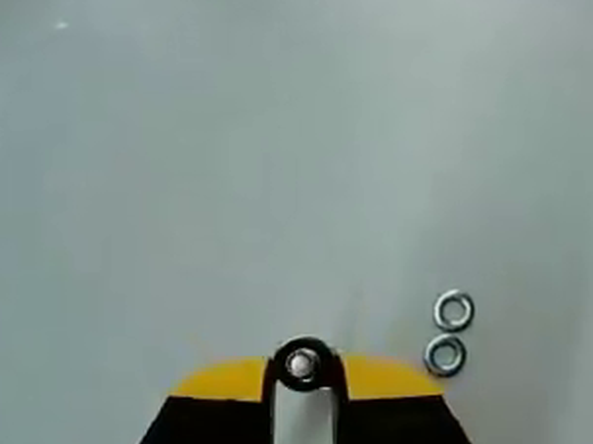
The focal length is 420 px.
1. Taking depth into account, what's the distance between the surface at (63, 155) and the surface at (310, 69)? (in millimetres) A rough figure will do. Number only.
194
2. Compare the depth of the surface at (310, 69) and the surface at (65, 104); which is closer to the camera?
surface at (310, 69)
3. What's the distance to the surface at (543, 132) from the camera position? (in millimetres) A rough figure will do. Number only.
199
